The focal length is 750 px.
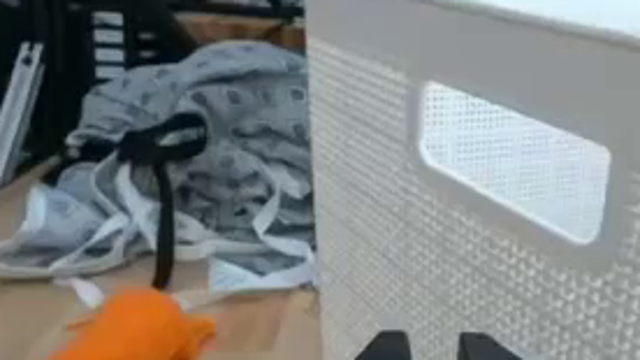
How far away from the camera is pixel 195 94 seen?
0.600 meters

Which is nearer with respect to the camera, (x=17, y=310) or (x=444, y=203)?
(x=444, y=203)

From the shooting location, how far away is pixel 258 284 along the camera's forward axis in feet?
1.681

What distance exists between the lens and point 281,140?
0.598m

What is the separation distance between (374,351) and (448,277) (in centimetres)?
14.6

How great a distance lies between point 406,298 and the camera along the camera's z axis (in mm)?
268

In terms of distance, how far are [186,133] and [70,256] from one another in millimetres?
124

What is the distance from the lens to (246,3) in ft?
7.231

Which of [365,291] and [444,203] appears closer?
[444,203]

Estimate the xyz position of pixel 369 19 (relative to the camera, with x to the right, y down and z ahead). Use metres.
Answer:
(0.017, -0.054, 0.261)

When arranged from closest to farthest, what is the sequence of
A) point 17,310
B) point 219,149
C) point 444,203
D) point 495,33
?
1. point 495,33
2. point 444,203
3. point 17,310
4. point 219,149

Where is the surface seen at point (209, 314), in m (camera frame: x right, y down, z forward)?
(-0.069, 0.086, 0.481)

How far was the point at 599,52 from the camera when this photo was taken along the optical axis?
0.536ft

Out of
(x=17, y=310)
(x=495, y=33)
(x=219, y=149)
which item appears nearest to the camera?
(x=495, y=33)

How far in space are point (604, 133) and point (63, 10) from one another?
66.8 cm

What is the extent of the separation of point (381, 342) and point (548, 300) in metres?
0.106

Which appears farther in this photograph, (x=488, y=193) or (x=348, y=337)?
(x=348, y=337)

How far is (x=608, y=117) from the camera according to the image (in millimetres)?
164

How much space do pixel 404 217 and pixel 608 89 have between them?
109 mm

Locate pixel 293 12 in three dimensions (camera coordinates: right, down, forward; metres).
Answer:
(-0.065, -0.435, 2.054)

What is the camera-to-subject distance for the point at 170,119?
0.585 metres

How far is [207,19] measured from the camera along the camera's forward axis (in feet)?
6.324

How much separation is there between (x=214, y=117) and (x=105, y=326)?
0.242 metres
